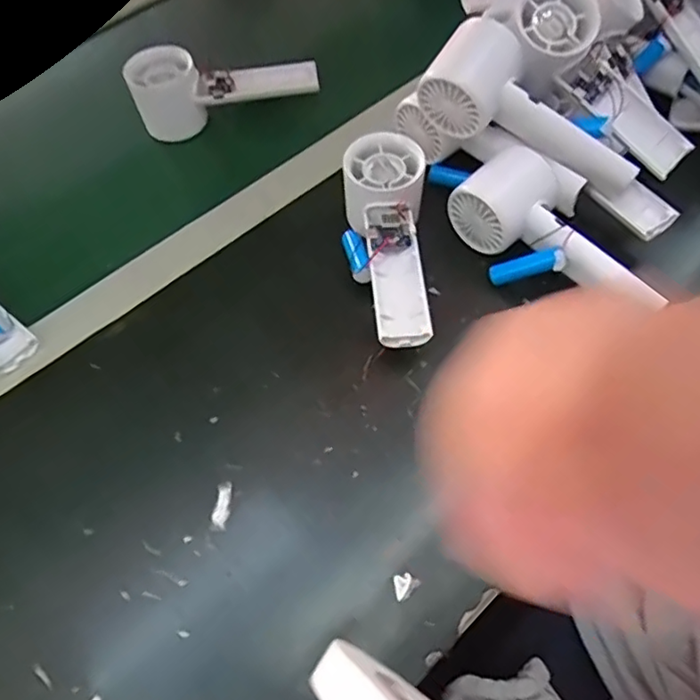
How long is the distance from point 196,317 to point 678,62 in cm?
41.3

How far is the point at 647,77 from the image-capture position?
49.1 centimetres

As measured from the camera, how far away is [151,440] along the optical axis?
37.5 centimetres

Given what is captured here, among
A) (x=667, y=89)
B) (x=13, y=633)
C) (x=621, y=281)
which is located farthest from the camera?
(x=667, y=89)

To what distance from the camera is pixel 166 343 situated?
40.8 centimetres

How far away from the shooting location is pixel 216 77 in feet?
1.673

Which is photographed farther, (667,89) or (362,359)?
(667,89)

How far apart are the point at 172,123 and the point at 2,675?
0.425 m

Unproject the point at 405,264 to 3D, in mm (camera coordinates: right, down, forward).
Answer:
(38, -58, 401)

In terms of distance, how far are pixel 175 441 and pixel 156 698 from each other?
0.142m

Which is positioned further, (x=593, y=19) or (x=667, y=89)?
(x=667, y=89)

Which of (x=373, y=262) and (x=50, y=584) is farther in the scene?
(x=373, y=262)

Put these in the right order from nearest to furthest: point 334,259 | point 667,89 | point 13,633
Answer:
point 13,633
point 334,259
point 667,89

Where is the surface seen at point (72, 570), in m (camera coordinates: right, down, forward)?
(-0.158, 0.126, 0.335)

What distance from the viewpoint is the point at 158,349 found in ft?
1.333

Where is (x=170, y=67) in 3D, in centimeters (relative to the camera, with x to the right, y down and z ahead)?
(-15.3, -24.0, 50.4)

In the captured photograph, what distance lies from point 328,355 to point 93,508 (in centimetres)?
17.4

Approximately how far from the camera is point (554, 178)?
1.369 feet

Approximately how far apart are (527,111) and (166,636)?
1.299 ft

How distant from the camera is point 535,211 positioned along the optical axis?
41.1cm

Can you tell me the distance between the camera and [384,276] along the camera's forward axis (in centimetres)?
40.0

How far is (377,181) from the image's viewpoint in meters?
0.414

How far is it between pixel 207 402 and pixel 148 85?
288mm
